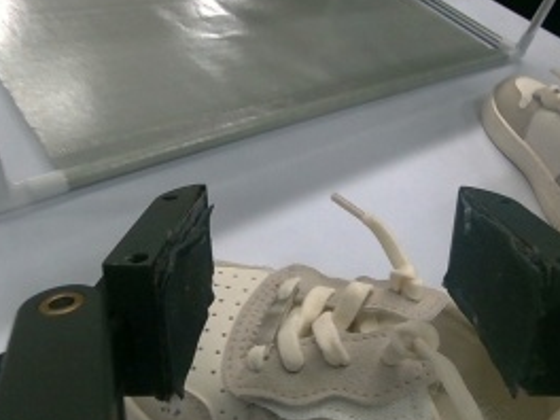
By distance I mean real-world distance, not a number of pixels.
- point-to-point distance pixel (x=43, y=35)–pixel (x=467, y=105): 323 mm
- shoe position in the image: (x=353, y=397)
